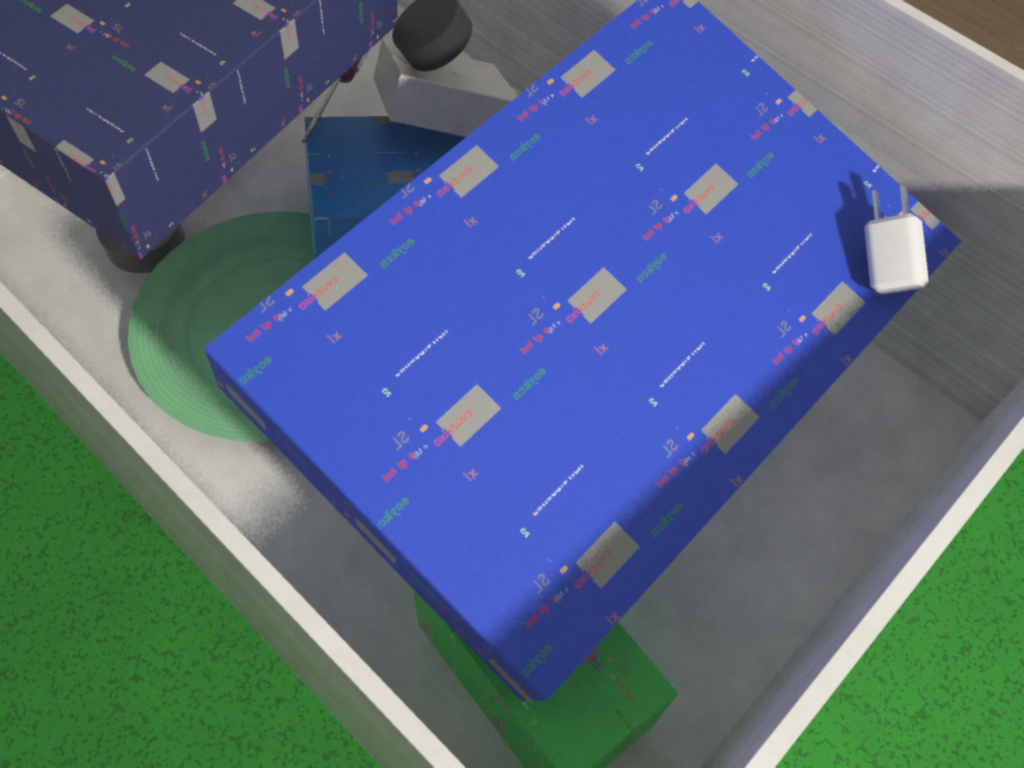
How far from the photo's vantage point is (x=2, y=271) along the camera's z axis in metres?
0.646

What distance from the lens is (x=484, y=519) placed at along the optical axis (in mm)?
413

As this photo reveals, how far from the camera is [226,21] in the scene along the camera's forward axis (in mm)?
499

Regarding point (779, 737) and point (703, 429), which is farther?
point (703, 429)

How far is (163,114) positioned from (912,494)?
18.14 inches

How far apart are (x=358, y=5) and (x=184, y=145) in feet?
0.440

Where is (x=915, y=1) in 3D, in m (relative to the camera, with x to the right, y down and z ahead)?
(0.822, -0.779, 2.026)

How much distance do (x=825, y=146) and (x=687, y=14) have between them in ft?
0.321

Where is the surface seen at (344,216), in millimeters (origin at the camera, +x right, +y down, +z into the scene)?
(-98, -98, 583)

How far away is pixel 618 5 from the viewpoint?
0.611 meters

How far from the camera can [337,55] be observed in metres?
0.556

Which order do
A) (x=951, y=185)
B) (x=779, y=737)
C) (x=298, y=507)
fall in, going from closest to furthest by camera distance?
(x=779, y=737) → (x=951, y=185) → (x=298, y=507)

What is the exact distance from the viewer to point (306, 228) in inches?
25.83

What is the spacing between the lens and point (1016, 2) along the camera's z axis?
2.036 meters

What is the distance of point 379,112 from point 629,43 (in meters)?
0.278

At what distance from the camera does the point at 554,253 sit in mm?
456

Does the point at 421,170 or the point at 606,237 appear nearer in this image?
the point at 606,237

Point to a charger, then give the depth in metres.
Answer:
(895,250), 0.459 metres
